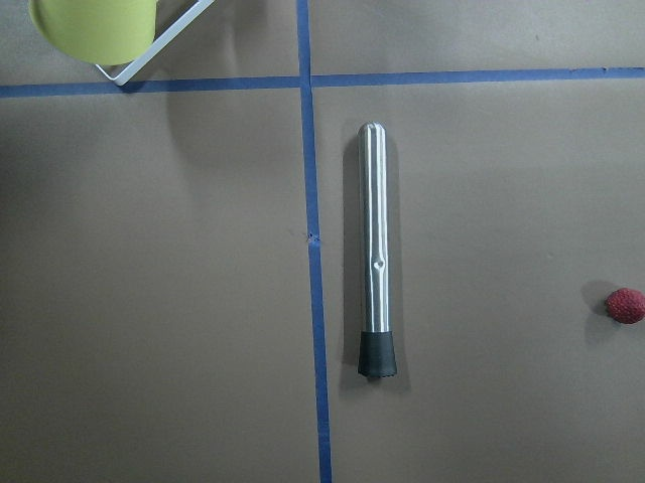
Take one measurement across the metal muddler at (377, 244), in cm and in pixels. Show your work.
Real size ≈ 20.5 cm
Edges: (377, 123), (377, 376)
Size in pixels = 376 − 123 = 253 px
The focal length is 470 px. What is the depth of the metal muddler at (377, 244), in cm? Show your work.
Depth = focal length × real size / size in pixels = 470 × 20.5 / 253 = 38.1 cm
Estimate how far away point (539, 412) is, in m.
0.407
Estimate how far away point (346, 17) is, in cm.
40.0
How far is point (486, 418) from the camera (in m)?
0.404
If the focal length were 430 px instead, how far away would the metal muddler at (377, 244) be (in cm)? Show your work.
Depth = focal length × real size / size in pixels = 430 × 20.5 / 253 = 34.8 cm
